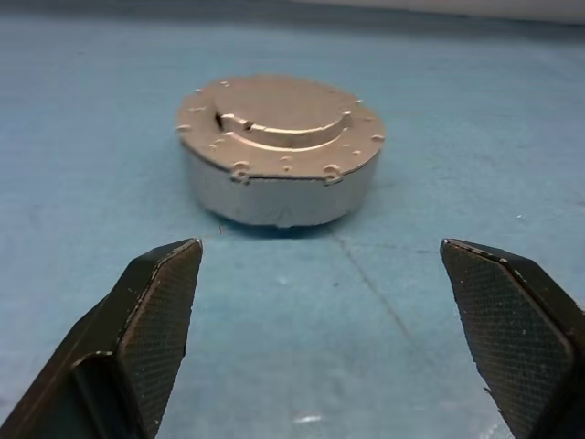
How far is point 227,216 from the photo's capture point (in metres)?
0.18

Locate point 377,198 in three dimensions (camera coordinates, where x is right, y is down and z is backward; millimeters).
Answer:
(51, -14, -215)

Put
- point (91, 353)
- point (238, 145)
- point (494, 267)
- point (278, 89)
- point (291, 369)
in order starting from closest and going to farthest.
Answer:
point (91, 353) < point (494, 267) < point (291, 369) < point (238, 145) < point (278, 89)

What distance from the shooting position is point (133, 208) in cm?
19.9

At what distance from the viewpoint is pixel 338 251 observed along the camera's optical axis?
0.603ft

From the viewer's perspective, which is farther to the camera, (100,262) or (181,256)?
(100,262)

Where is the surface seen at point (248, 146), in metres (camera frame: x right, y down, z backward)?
(-0.021, -0.035, -0.167)

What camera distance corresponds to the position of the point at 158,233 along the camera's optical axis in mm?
187

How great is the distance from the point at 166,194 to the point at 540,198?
233 mm

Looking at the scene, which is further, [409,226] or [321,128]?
[409,226]

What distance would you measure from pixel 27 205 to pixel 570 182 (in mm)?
342

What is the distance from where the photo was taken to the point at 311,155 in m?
0.17

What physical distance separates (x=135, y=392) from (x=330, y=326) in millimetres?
102

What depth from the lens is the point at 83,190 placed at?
20.8 cm

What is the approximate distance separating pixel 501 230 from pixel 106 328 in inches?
8.13

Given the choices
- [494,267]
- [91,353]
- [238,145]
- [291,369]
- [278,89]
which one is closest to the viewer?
[91,353]

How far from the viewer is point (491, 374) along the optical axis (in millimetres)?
79

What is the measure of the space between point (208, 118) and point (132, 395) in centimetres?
14.7

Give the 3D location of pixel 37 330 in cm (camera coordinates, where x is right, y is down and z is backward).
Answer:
(-10.5, 4.5, -14.5)

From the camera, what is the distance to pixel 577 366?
0.06 metres

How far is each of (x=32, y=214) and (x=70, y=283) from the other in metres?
0.06

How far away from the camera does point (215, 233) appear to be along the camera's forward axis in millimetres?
188

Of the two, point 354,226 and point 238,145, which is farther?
point 354,226
